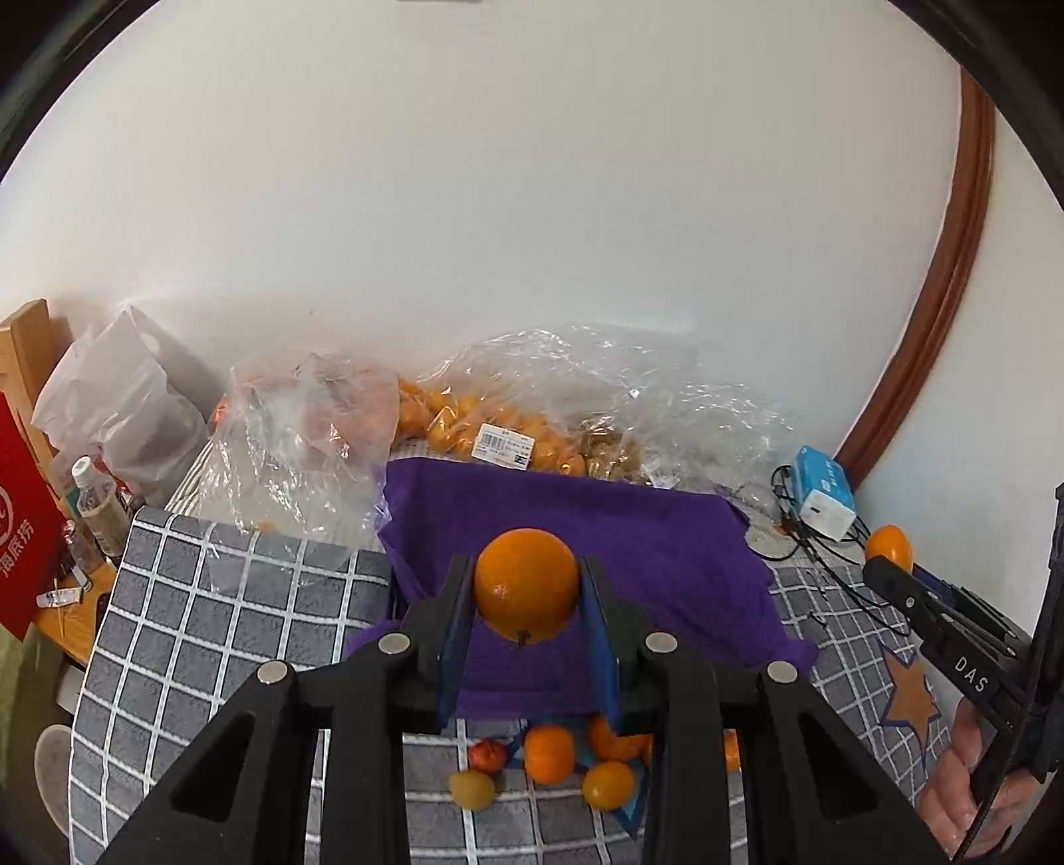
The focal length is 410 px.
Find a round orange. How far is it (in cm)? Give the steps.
Location: (527, 587)
Endpoints: (473, 587), (578, 587)
Size in pixels = 578 - 473 = 105 px
True size: about 2.8 cm
Depth = focal length * true size / size in pixels = 410 * 2.8 / 105 = 10.9 cm
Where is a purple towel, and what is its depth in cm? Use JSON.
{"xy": [671, 553], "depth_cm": 37.5}
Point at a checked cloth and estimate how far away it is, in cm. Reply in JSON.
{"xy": [200, 620], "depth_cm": 20.9}
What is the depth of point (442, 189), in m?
0.34
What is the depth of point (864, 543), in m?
0.49
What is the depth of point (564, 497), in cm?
37.7
